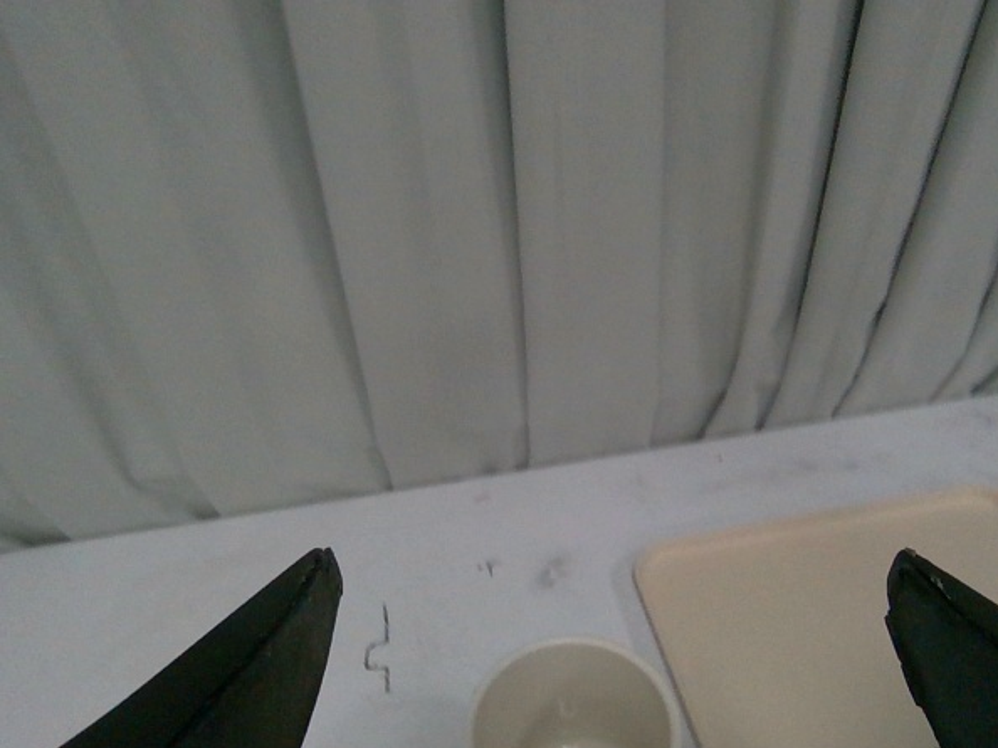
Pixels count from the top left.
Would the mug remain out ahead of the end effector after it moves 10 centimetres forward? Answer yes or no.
yes
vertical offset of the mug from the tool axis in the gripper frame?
down by 24.5 centimetres
